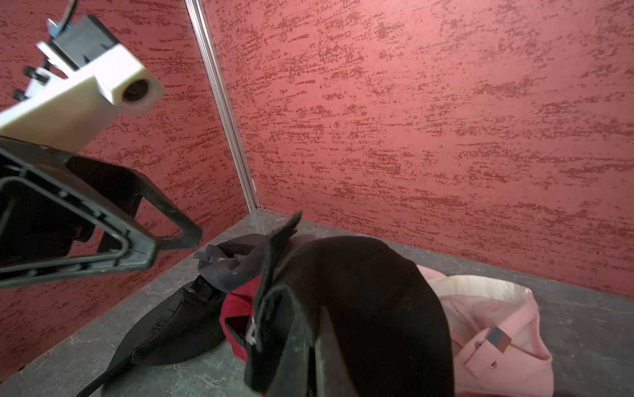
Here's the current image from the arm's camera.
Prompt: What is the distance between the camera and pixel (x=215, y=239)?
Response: Roughly 73.1 cm.

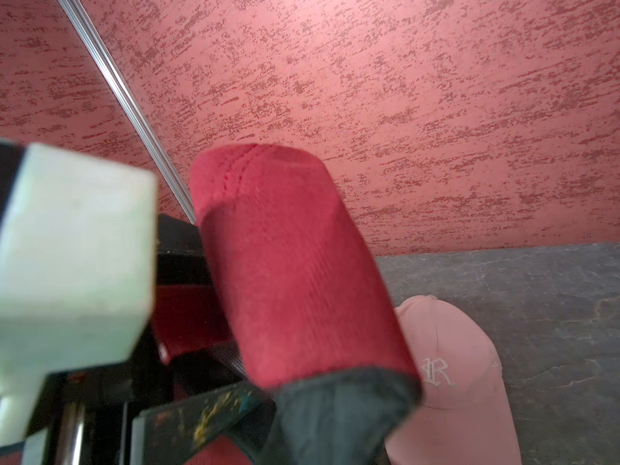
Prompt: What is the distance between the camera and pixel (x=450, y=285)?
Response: Roughly 54.3 cm.

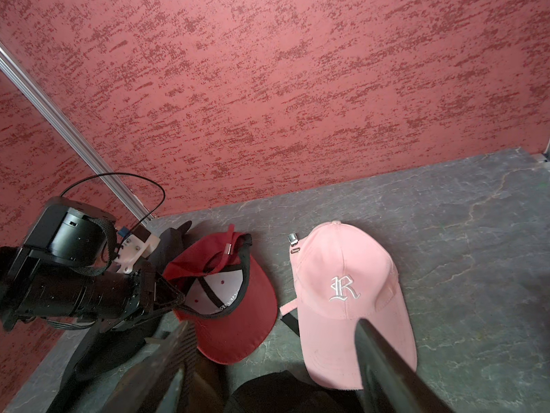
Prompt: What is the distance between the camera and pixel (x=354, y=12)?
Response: Roughly 40.2 cm.

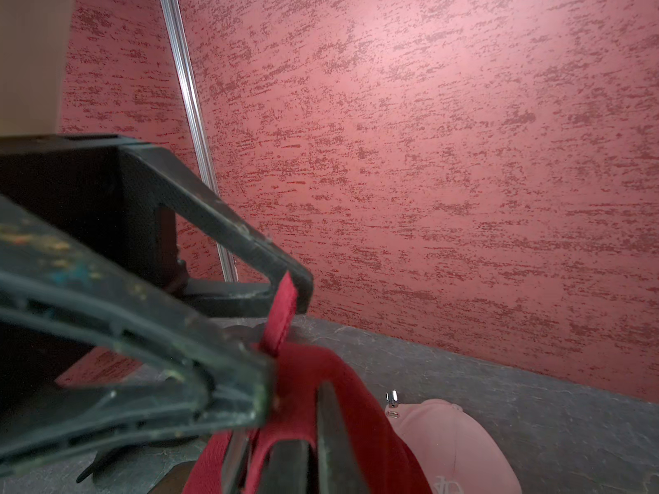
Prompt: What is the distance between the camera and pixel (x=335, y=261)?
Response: Roughly 75.9 cm.

